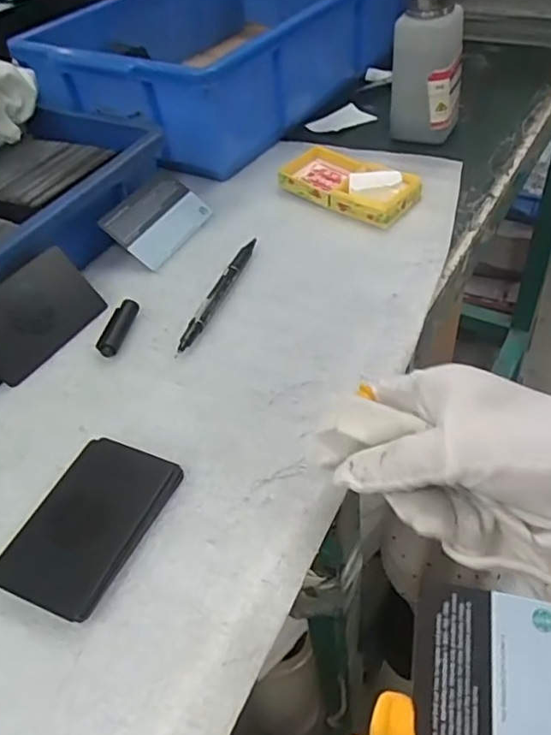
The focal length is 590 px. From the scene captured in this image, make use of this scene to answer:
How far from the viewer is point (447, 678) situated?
20.5 centimetres

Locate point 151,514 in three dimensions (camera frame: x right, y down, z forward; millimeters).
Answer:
(-62, 74, 300)

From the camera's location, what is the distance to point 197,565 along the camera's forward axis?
28.6 centimetres

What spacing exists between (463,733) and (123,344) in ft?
0.932

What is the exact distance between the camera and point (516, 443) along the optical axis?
235mm

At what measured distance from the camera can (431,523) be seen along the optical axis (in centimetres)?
24.4

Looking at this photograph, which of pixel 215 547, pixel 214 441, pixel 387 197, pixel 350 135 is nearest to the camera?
pixel 215 547

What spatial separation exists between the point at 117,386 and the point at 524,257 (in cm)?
97.6

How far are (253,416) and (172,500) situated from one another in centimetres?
6.6

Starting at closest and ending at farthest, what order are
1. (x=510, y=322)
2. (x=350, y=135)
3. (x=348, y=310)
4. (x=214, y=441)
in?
1. (x=214, y=441)
2. (x=348, y=310)
3. (x=350, y=135)
4. (x=510, y=322)

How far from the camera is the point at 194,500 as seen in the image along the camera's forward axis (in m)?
0.310

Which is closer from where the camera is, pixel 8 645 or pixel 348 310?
pixel 8 645

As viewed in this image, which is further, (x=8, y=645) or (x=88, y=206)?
(x=88, y=206)

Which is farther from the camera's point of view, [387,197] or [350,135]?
[350,135]

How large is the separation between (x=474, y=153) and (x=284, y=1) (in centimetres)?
38.0

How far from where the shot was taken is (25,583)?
27.5cm

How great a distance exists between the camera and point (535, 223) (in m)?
1.116

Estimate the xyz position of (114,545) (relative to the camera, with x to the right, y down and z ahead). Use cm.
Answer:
(-7.6, 8.4, 28.6)

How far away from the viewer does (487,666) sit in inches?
8.17

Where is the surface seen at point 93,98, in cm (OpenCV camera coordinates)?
(-16.0, -23.7, 52.8)

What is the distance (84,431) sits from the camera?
1.141 feet

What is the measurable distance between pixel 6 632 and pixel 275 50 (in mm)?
462

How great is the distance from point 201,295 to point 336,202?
0.134 m
